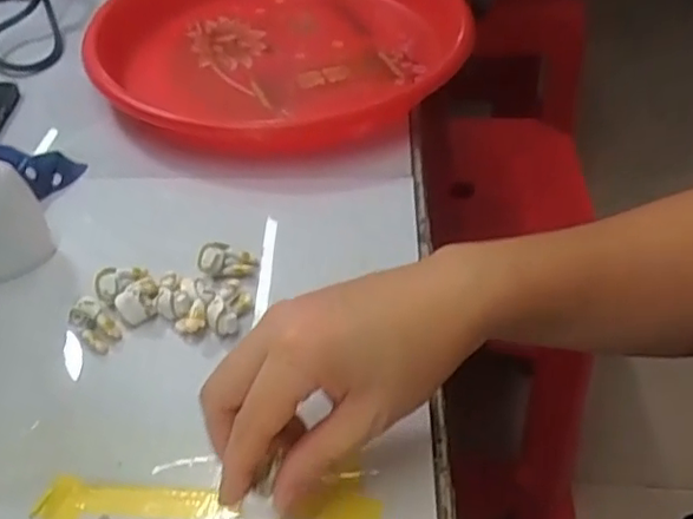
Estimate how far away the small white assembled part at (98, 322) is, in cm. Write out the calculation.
Endpoints: (74, 304), (114, 344)
Physical span: about 3.0 cm
Span in the image = sqrt((114 - 74)^2 + (344 - 304)^2) = 57 px
Focal length: about 730 px
Depth = focal length * physical span / span in the image = 730 * 3.0 / 57 = 38.4 cm
